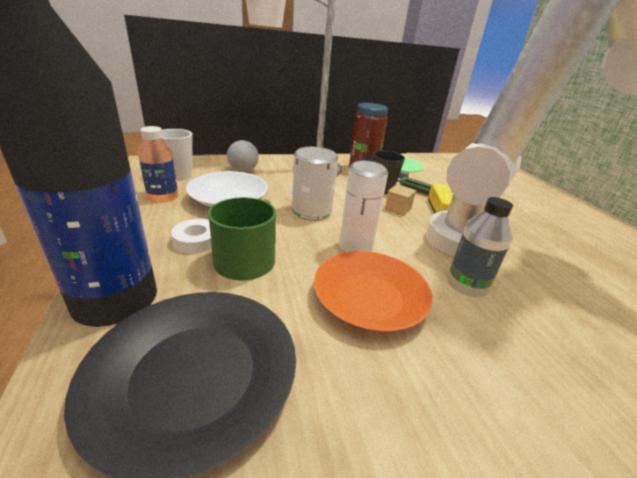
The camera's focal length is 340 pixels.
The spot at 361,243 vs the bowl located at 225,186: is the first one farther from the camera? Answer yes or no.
No
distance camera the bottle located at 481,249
That's 16.2 inches.
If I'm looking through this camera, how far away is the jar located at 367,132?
About 28.8 inches from the camera.
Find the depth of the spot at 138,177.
That's 26.6 inches.
